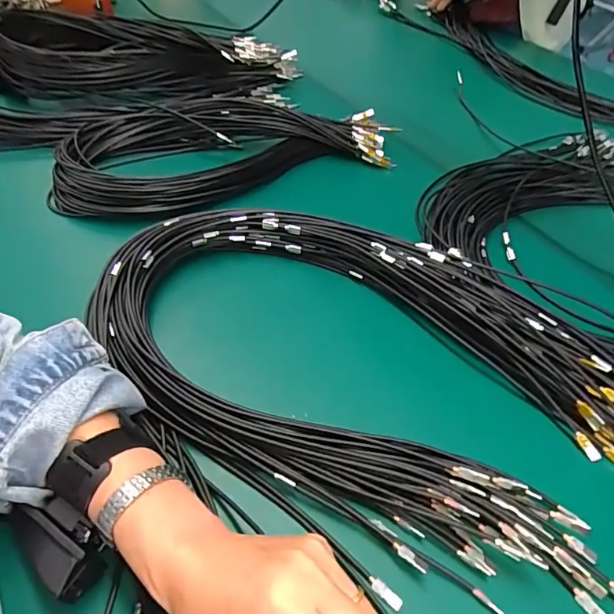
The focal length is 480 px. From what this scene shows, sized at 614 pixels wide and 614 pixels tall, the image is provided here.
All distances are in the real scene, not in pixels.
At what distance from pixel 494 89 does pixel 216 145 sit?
2.038 feet

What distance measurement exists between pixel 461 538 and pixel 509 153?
604 mm

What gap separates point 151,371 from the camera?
38.7 centimetres

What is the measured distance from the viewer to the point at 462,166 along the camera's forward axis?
0.695m

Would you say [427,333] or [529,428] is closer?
[529,428]

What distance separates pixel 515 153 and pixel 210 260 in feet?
1.725

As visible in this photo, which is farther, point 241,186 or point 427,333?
point 241,186

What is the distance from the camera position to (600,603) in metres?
0.327

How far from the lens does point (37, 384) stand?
30.0 cm

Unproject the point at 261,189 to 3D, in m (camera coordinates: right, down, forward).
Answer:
(-0.062, -0.158, 0.642)

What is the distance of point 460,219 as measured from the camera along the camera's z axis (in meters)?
0.578

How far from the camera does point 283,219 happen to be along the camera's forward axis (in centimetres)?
52.1

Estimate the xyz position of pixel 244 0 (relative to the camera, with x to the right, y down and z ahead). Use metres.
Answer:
(-0.173, -0.852, 1.321)

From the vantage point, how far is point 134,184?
0.552 m

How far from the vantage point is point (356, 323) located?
53.0 centimetres

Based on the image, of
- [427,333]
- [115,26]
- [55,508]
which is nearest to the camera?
[55,508]

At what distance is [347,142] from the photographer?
0.694m

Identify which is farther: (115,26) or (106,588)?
(115,26)

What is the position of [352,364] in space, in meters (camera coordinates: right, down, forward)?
(0.051, 0.065, 0.543)

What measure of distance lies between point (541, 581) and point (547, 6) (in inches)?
48.54

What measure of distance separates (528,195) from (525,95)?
419mm

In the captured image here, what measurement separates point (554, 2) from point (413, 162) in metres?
0.744

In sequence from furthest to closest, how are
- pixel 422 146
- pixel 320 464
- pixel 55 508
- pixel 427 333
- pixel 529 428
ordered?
pixel 422 146
pixel 427 333
pixel 529 428
pixel 320 464
pixel 55 508
